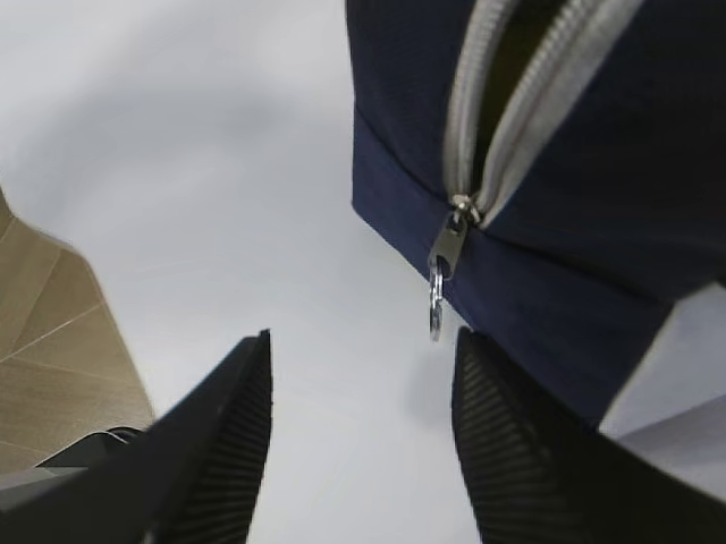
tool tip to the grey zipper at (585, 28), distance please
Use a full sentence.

The Euclidean distance from the gripper fingertips to the grey zipper at (585, 28) is 7.8cm.

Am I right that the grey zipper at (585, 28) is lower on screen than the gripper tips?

No.

